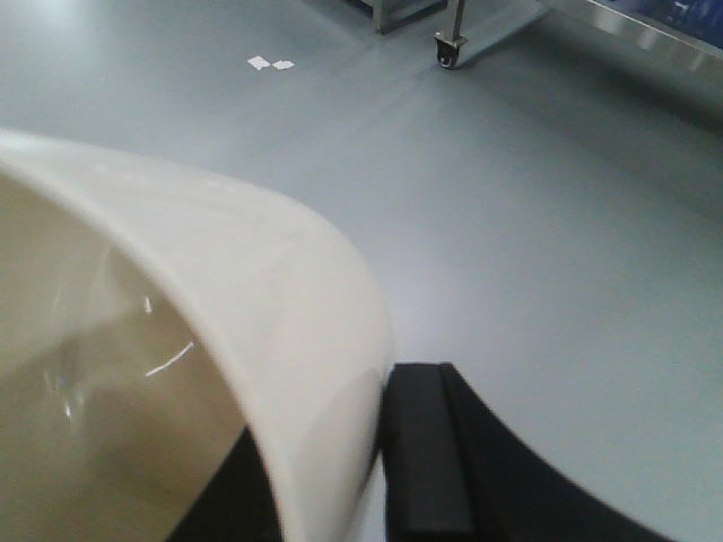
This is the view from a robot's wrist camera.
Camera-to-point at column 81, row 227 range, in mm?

~173 mm

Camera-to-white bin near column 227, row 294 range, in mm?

~135 mm

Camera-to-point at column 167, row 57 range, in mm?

~1785 mm

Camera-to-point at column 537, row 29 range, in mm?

~1935 mm

